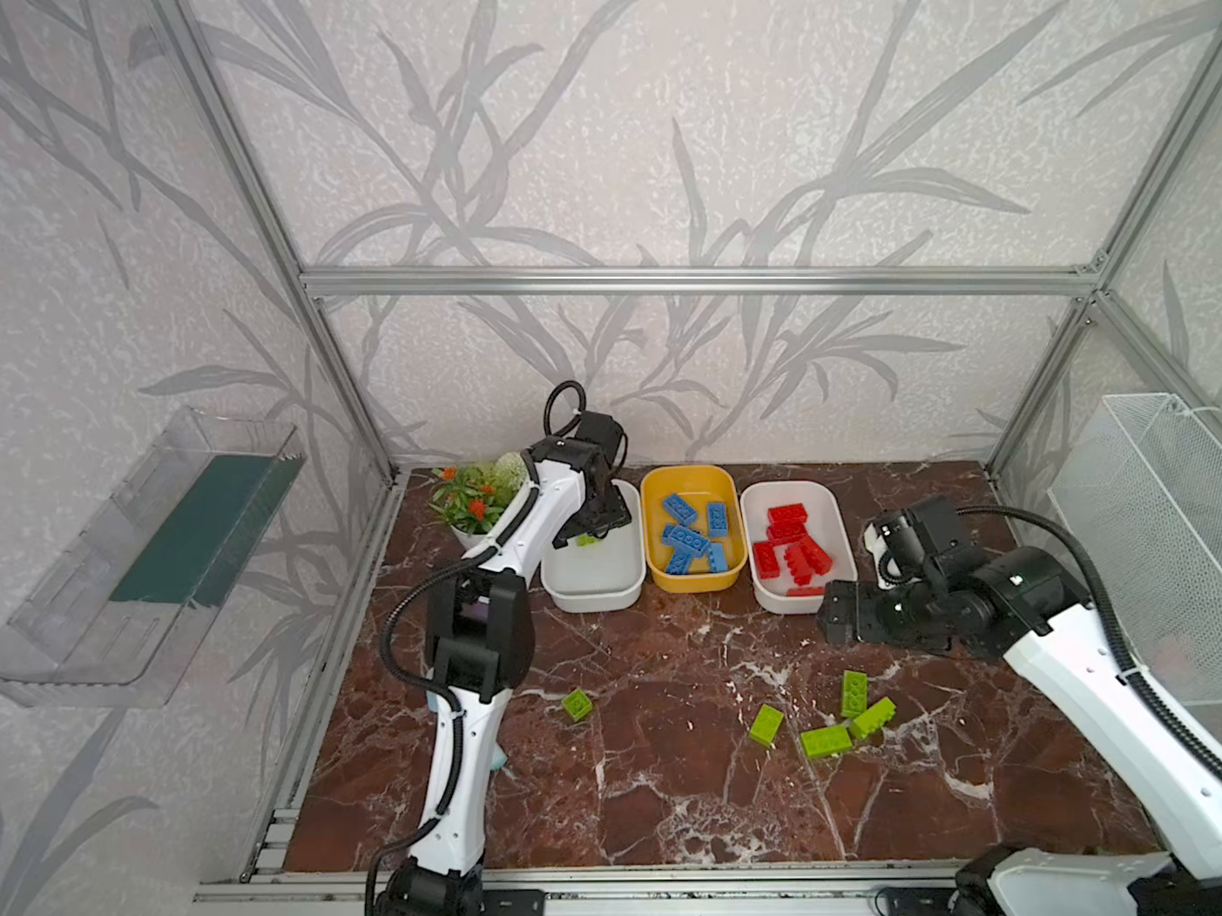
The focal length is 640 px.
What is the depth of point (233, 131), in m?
0.797
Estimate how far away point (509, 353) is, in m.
1.080
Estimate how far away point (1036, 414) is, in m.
1.138
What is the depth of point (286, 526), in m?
0.969
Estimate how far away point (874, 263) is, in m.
0.966
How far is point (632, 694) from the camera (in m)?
0.939
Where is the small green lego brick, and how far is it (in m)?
(768, 722), 0.901 m
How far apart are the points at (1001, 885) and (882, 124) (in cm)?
89.0
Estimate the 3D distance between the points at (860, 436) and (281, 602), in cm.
102.4
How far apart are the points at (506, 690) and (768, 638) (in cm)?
48.4
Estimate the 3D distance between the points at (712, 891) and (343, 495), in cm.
87.6
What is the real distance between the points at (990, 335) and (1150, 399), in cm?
29.9
